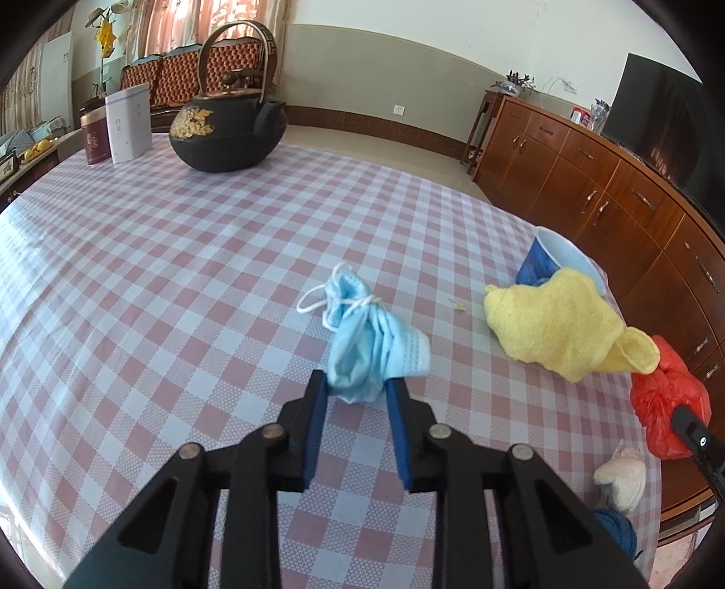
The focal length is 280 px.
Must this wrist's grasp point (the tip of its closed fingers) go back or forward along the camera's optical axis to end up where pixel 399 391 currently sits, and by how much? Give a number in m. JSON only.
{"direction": "back", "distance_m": 0.030}

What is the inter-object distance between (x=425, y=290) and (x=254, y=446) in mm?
159

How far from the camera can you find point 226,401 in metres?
0.118

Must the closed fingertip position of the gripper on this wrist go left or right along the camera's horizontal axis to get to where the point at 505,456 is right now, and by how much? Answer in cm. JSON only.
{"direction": "right", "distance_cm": 4.5}

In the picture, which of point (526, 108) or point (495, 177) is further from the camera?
point (495, 177)

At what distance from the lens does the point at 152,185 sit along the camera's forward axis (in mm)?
239

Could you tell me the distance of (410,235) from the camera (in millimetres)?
241

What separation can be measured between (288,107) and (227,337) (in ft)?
8.485

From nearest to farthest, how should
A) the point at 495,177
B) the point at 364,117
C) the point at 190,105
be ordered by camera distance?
the point at 190,105
the point at 495,177
the point at 364,117

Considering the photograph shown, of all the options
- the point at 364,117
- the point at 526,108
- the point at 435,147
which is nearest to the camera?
the point at 526,108

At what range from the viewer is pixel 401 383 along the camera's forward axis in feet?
0.347

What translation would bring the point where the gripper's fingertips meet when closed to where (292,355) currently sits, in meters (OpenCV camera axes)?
(-0.032, -0.010, 0.012)

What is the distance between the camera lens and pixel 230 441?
0.106 meters

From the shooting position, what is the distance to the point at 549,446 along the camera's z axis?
0.125 meters

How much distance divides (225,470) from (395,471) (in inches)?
3.12

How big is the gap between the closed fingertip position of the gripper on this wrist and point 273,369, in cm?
4.2

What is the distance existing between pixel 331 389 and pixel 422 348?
0.141 ft

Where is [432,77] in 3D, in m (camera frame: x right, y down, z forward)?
(0.662, -1.938, 1.643)

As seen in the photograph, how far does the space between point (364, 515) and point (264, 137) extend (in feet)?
1.083

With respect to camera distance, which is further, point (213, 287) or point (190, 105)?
point (190, 105)

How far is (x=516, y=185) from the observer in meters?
1.325

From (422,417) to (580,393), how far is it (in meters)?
0.171

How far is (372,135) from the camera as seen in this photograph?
2.133 meters

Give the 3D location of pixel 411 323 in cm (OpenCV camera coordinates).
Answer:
(3.6, 0.9, 17.2)

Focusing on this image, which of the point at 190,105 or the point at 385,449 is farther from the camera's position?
the point at 190,105

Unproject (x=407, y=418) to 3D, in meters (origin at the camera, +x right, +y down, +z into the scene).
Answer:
(0.018, 0.036, 0.085)

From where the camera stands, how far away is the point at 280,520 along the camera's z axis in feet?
0.287
